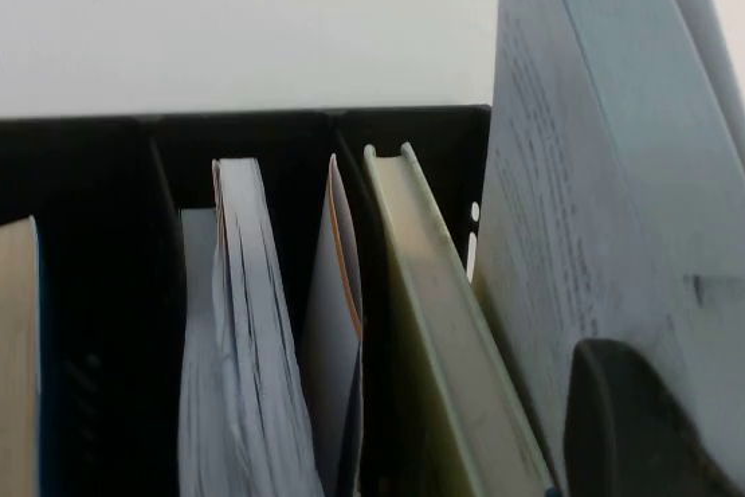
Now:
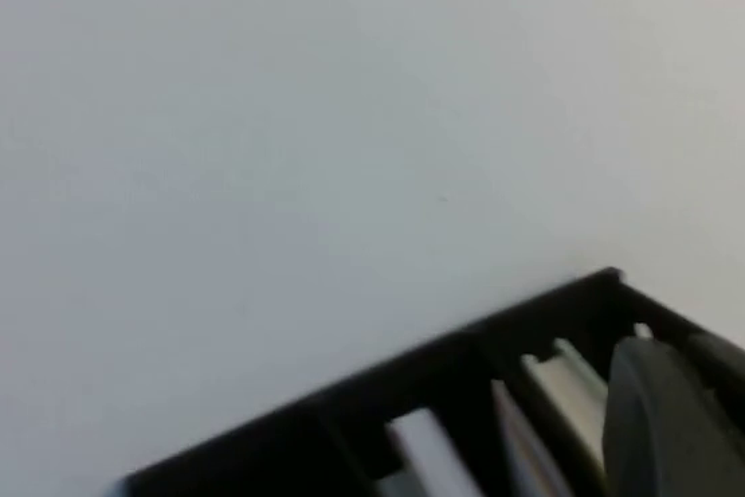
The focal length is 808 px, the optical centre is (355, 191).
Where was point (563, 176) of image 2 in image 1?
[483, 8]
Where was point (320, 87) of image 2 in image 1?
out of view
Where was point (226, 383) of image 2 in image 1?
[84, 87]
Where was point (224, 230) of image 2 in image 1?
out of view
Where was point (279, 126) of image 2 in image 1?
out of view
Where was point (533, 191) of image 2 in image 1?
[450, 12]
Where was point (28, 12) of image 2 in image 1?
out of view
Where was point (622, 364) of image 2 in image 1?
on the gripper
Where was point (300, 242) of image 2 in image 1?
out of view
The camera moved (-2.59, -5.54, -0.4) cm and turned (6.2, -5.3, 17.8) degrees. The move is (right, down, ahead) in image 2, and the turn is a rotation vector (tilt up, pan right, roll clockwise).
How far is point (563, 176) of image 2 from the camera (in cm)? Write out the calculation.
Match in image 1: (483, 8)
Lens distortion: small
Corrected for the turn = (483, 8) rotated by (-6.2, 5.3, -17.8) degrees = (507, 53)
Disparity in y = 53 - 176 = -123 px
Pixels from centre = 53 - 191 = -138 px
Depth = (focal length * move down - pixels from centre * move ahead) / disparity = (808 * (-5.54) - (-138) * (-0.4)) / (-123) = (-4476.32 - 55.2) / (-123) = -4531.52 / (-123) = 36.8 cm
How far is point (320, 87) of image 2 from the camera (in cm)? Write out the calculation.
Match in image 1: out of view, so can't triangulate
Depth: about 32.4 cm
